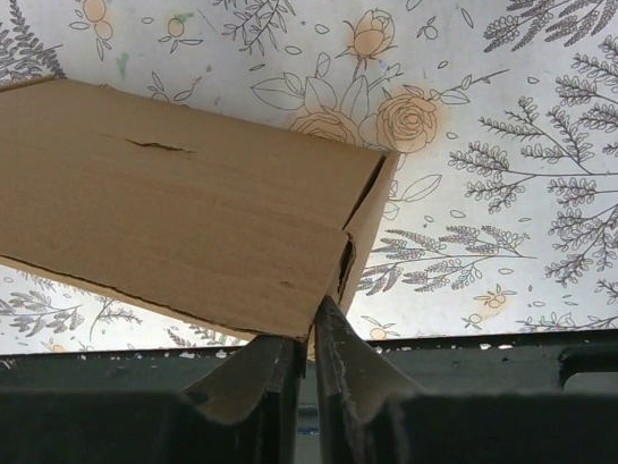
Could you tell me how far to the left or right the box seen at (194, 212) is from the fingers in centimeters? Use signs: + is right.
=> -3.3
Measured only along the gripper's pointing direction, how far away from the fingertips is the box seen at (194, 212) in centimeters?
=> 1.6
Could you work out how far sideways the hand needs to shift to line up with the floral cloth seen at (572, 93) in centimeters? Positive means right.
=> +10.4
